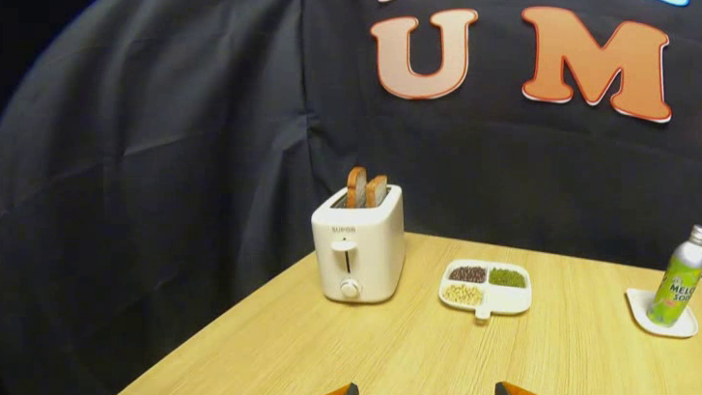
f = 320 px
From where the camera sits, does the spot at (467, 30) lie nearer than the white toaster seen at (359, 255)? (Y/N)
N.

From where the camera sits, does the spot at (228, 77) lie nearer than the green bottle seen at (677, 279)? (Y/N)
N.

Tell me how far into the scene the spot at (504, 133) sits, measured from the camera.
Approximately 67.0 centimeters.

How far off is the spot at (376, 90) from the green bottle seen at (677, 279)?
Approximately 85.8 centimeters.

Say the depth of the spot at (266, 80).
Approximately 86.9 centimeters.

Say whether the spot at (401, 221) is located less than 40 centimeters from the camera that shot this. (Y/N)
N.

